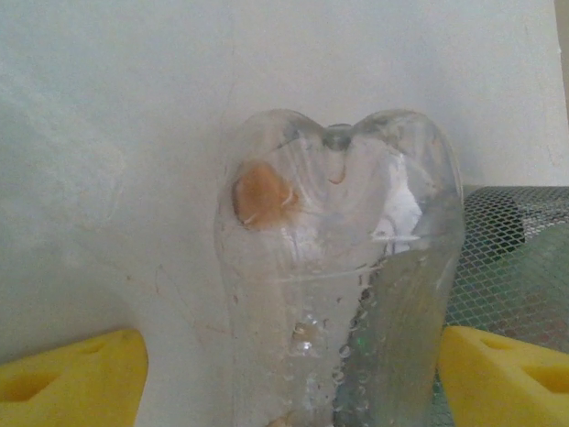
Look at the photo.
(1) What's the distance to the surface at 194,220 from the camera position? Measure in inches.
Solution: 4.0in
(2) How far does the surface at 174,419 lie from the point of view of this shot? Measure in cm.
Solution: 10.3cm
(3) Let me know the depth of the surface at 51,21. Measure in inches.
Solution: 2.9in
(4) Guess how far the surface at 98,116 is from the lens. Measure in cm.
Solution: 8.2cm
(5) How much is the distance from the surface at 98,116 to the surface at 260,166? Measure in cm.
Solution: 4.0cm
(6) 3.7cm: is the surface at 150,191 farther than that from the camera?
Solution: yes
